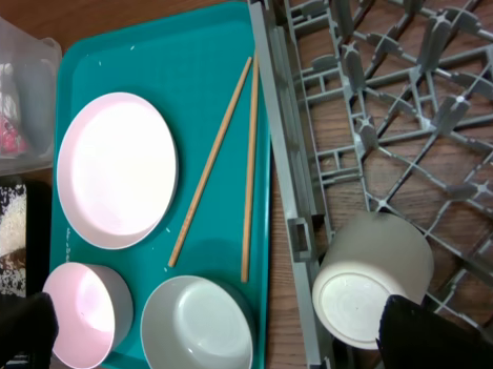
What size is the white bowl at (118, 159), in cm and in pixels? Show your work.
Real size ≈ 18.4 cm
Edge pixels: (116, 93), (116, 248)
Apparent size = 248 − 93 = 155 px
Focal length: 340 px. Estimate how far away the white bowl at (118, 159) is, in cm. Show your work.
Distance = focal length × real size ÷ apparent size = 340 × 18.4 ÷ 155 = 40.4 cm
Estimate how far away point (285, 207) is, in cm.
23.1
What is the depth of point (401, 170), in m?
0.285
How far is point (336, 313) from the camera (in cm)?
20.6
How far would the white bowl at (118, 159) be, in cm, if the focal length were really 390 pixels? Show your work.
Distance = focal length × real size ÷ apparent size = 390 × 18.4 ÷ 155 = 46.3 cm
